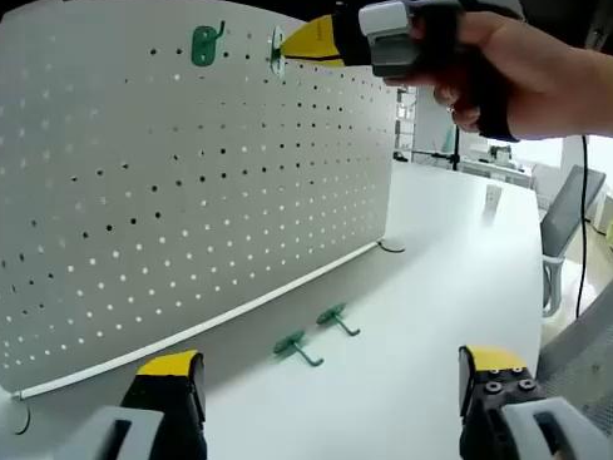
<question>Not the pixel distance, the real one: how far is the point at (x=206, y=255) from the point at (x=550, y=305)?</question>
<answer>108.2 cm</answer>
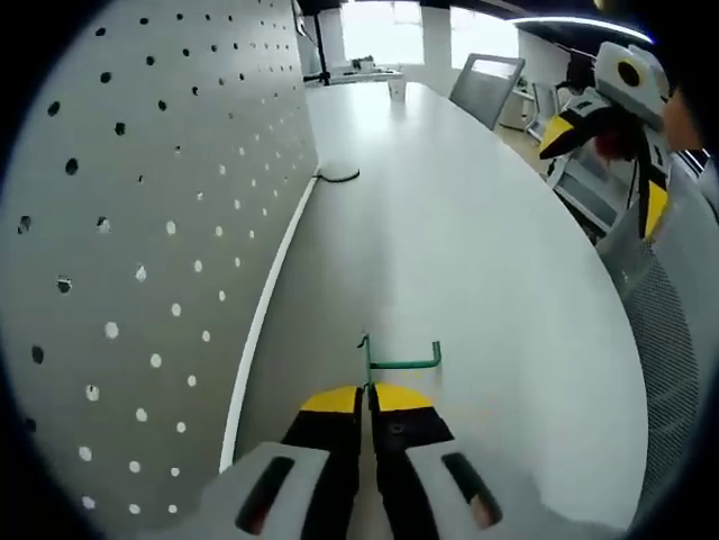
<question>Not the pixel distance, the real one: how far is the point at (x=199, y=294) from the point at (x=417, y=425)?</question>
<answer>11.3 cm</answer>
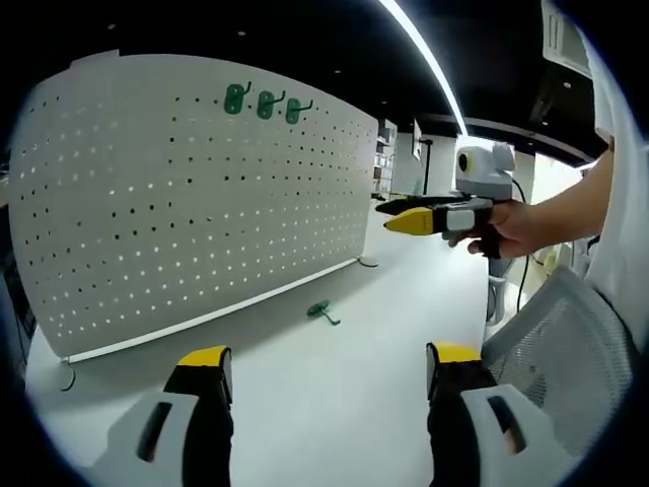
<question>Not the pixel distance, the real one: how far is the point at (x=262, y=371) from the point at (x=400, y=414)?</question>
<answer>16.6 cm</answer>
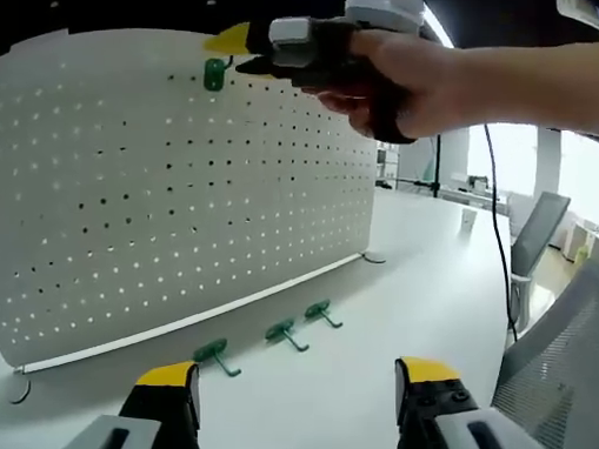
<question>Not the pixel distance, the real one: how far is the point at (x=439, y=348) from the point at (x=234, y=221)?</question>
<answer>31.9 cm</answer>
